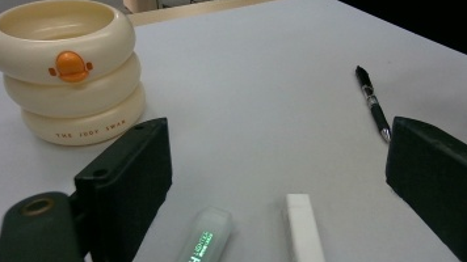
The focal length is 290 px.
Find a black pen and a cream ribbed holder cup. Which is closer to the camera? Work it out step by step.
Black pen: at (362, 75), depth ≈ 38.7 cm
Cream ribbed holder cup: at (59, 42), depth ≈ 19.4 cm
Compare the depths: 19.4 < 38.7
Answer: cream ribbed holder cup
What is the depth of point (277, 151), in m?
0.274
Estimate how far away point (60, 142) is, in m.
0.237
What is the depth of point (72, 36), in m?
0.253
